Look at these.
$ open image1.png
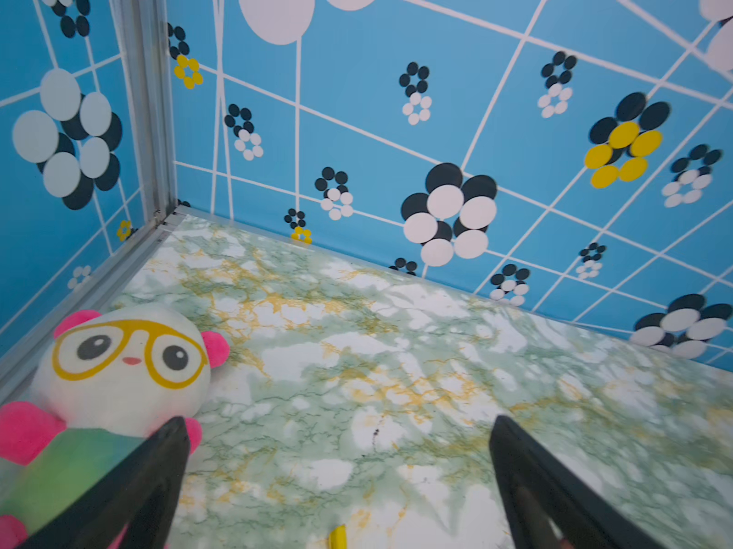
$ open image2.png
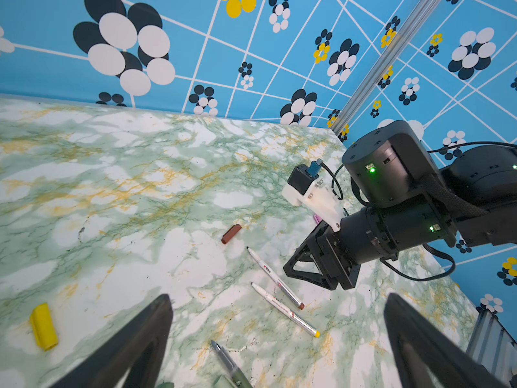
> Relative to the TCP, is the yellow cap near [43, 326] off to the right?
no
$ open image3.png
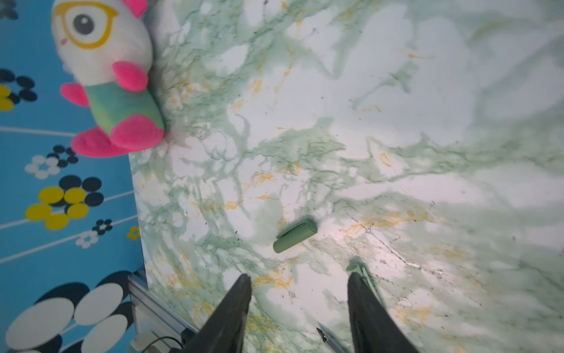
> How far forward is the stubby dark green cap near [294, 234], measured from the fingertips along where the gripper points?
93 millimetres
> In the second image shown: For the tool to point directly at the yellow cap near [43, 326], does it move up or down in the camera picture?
down
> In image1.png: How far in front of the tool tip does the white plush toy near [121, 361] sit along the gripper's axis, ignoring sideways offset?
113 millimetres
